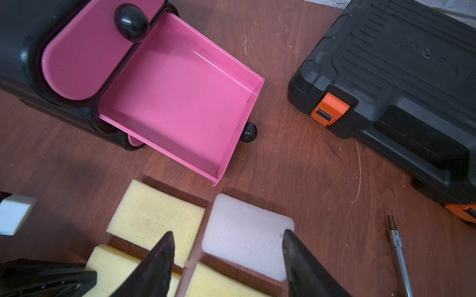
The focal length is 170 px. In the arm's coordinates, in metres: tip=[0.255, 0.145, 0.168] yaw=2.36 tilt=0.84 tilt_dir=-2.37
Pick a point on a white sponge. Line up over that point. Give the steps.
White sponge: pixel (247, 232)
Going straight down, the gripper lands at: (227, 227)
Error right in the picture ≈ 0.026 m
Error up in the picture ≈ -0.005 m
Picture right, in the arm's axes = (cos(yaw), sin(yaw)) = (cos(2.36), sin(2.36)) = (-0.710, 0.704)
Picture up, in the arm's axes = (-sin(yaw), cos(yaw)) = (-0.704, -0.710)
Move = error right × picture right + error up × picture up = 0.026 × (-0.710, 0.704) + (-0.005) × (-0.704, -0.710) = (-0.015, 0.022) m
Target = tip + move = (0.255, 0.145) + (-0.015, 0.022) = (0.240, 0.167) m
Distance to move = √((-0.015)² + 0.022²) = 0.027 m
Lined up before moving (within 0.02 m)? 0.027 ≥ 0.02, so no
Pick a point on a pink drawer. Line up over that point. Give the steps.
Pink drawer: pixel (175, 98)
Going straight down, the gripper lands at: (227, 227)
Error right in the picture ≈ -0.079 m
Error up in the picture ≈ 0.160 m
Picture right, in the arm's axes = (cos(yaw), sin(yaw)) = (cos(2.36), sin(2.36)) = (-0.710, 0.704)
Picture up, in the arm's axes = (-sin(yaw), cos(yaw)) = (-0.704, -0.710)
Move = error right × picture right + error up × picture up = -0.079 × (-0.710, 0.704) + 0.160 × (-0.704, -0.710) = (-0.057, -0.169) m
Target = tip + move = (0.255, 0.145) + (-0.057, -0.169) = (0.198, -0.024) m
Distance to move = √((-0.057)² + (-0.169)²) = 0.178 m
Lined up before moving (within 0.02 m)? 0.178 ≥ 0.02, so no
